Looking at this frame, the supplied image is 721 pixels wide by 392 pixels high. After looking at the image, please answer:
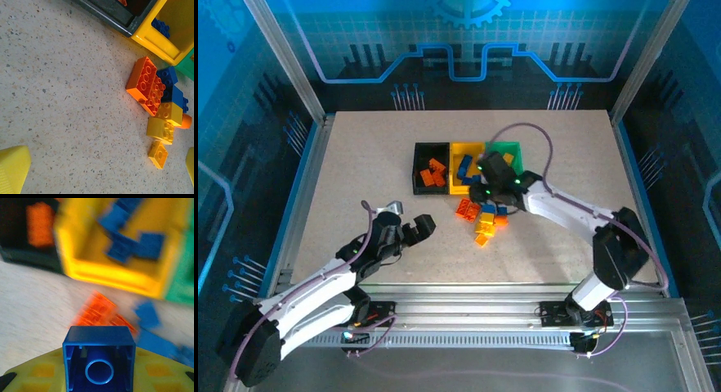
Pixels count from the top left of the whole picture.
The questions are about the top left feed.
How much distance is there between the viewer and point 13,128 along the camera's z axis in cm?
14.2

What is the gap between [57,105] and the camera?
169mm

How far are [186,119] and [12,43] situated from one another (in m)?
0.30

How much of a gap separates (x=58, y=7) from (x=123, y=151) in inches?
7.92

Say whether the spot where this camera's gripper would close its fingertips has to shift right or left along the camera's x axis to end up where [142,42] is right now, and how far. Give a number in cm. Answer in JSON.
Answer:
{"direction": "right", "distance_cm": 5.9}

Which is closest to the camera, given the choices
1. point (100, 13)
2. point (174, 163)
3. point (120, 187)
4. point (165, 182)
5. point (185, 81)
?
point (100, 13)

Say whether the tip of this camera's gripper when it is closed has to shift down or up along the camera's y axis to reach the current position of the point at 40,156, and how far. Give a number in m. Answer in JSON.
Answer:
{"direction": "down", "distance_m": 0.023}

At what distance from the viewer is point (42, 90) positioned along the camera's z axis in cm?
16.2

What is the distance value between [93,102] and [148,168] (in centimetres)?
14.6

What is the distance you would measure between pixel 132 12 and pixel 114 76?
0.09 metres

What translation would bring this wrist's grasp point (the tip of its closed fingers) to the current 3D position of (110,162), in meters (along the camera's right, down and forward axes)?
(0.011, 0.050, 0.109)

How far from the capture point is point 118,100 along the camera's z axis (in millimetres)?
225

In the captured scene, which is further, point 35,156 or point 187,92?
point 187,92

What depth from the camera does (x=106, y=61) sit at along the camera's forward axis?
0.22m

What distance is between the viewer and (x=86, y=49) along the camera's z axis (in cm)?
20.1

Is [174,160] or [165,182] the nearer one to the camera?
[165,182]

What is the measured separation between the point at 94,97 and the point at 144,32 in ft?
0.37

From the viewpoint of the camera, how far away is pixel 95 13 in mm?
183

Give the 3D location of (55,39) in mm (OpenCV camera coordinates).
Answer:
(-46, -64, 177)

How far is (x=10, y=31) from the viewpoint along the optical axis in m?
0.15

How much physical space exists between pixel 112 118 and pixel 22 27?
14.6 centimetres

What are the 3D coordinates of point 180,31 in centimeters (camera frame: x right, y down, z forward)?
(15.2, -12.0, 27.8)

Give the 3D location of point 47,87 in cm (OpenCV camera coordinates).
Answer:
(-5.1, -0.9, 16.6)

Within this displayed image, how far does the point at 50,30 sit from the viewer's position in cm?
17.5

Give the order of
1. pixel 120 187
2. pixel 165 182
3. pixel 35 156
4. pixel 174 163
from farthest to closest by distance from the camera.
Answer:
pixel 174 163 > pixel 165 182 > pixel 120 187 > pixel 35 156

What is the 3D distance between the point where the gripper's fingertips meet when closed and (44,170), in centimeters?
9.0

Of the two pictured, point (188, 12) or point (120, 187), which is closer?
point (120, 187)
